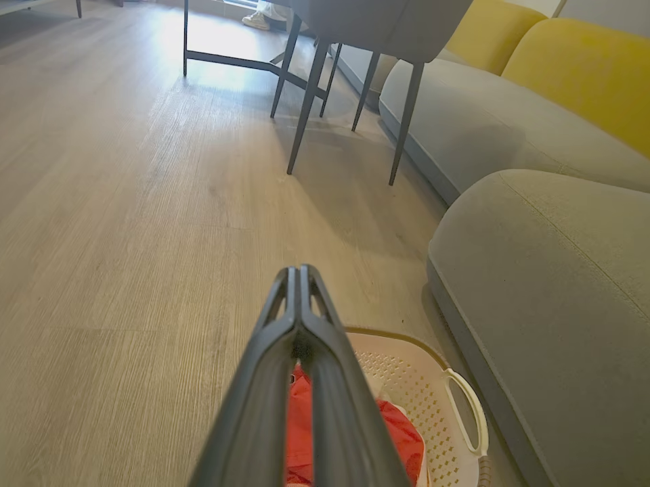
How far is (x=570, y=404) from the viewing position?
445 mm

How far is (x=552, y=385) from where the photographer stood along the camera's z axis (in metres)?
0.470

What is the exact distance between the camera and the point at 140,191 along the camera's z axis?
0.858 metres

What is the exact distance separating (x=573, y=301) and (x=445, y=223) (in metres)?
0.298

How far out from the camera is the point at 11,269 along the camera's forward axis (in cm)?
59.5

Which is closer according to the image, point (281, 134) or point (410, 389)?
point (410, 389)

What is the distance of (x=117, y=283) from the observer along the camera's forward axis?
0.634 m

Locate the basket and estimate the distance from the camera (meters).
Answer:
[418,385], 0.526 meters

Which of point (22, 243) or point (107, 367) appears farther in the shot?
point (22, 243)

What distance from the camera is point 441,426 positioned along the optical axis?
0.478 m

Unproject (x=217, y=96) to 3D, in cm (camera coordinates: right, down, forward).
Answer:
(-50.2, -68.5, 147.7)

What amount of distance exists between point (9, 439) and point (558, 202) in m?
0.882

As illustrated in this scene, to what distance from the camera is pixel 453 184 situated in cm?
111.7

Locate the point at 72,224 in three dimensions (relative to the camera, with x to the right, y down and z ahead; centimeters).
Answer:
(-58.3, -4.4, 71.7)

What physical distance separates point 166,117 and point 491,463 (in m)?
1.384

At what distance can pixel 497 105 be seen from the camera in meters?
1.065

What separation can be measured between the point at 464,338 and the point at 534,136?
24.27 inches

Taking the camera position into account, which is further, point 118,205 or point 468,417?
point 118,205
